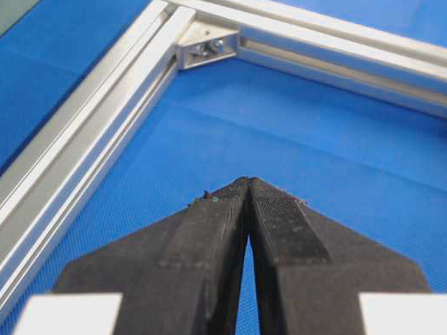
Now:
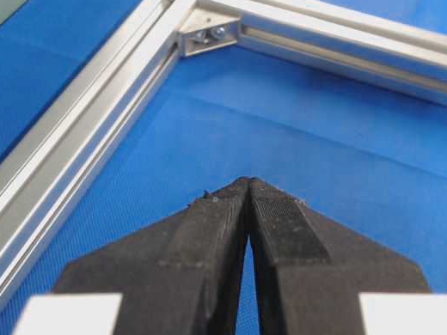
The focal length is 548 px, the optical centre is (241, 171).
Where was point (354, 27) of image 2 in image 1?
[354, 41]
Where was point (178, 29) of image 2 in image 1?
[177, 42]
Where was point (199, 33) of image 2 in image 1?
[198, 45]
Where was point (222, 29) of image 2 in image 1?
[221, 42]
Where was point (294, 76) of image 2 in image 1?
[294, 89]
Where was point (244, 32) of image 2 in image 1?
[243, 45]
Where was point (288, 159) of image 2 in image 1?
[288, 172]
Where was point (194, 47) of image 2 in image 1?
[193, 60]
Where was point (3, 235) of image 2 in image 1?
[2, 250]
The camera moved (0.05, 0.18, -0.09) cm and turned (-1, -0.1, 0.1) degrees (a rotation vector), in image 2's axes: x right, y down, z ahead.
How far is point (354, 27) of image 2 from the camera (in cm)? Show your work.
In image 1: (354, 41)
Lens distortion: small
Corrected for the turn = (354, 41) rotated by (1, 0.1, -0.1) degrees = (355, 31)
Shift in y = 31 - 27 = 4 px, too small to triangulate
Estimated depth ≈ 31.7 cm
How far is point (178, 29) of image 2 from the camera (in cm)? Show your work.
In image 1: (177, 42)
Lens distortion: small
Corrected for the turn = (177, 42) rotated by (1, 0.1, -0.1) degrees = (177, 32)
Shift in y = 32 - 29 = 3 px, too small to triangulate
Estimated depth ≈ 32.2 cm
